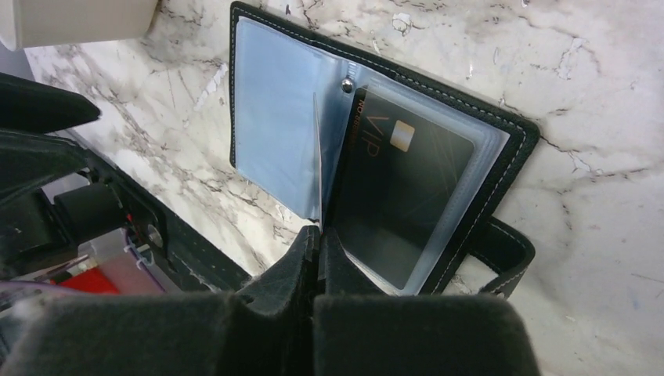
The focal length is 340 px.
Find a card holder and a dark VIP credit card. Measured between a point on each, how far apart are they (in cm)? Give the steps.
Card holder: at (296, 68), depth ≈ 16.0 cm
Dark VIP credit card: at (404, 158), depth ≈ 13.8 cm
Gap in the image plane ≈ 6.4 cm
Depth gap = 16.0 - 13.8 = 2.2 cm
Straight-line distance = sqrt(gap in the image plane^2 + depth gap^2) = sqrt(6.4^2 + 2.2^2) = 6.8 cm
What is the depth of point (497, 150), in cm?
11.7
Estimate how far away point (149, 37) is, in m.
0.250
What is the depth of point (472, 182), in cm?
12.6
